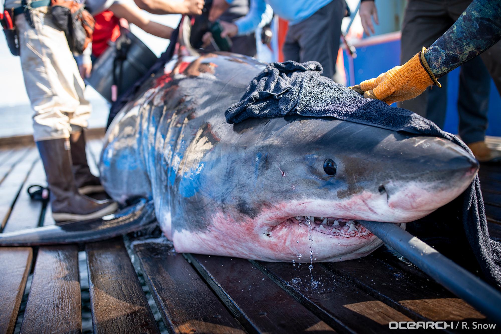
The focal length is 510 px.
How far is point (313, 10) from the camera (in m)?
2.239
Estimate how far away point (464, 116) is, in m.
2.345
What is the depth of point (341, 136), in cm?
115.3
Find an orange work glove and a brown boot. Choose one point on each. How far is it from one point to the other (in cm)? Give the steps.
Orange work glove: at (399, 81), depth: about 132.6 cm
Brown boot: at (67, 185), depth: about 194.1 cm
Difference in the image plane: about 111.8 cm
Depth difference = 194.1 - 132.6 = 61.5 cm
Straight-line distance = sqrt(difference in the image plane^2 + depth difference^2) = sqrt(111.8^2 + 61.5^2) = 127.6 cm
